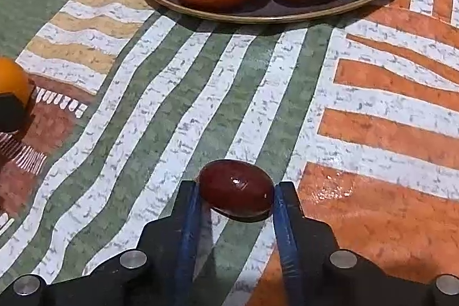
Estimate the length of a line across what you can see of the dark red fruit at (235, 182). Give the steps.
Physical size ≈ 2.1 cm
Edge pixels: (229, 218), (240, 161)
Apparent size = √((240 - 229)² + (218 - 161)²) = 58 px
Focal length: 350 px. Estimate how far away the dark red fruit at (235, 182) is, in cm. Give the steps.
Depth = focal length × physical size / apparent size = 350 × 2.1 / 58 = 12.7 cm
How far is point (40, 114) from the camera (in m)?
0.168
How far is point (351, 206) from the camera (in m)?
0.119
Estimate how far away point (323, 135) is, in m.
0.136
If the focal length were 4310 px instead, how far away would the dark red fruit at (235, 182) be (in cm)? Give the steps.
Depth = focal length × physical size / apparent size = 4310 × 2.1 / 58 = 156.1 cm
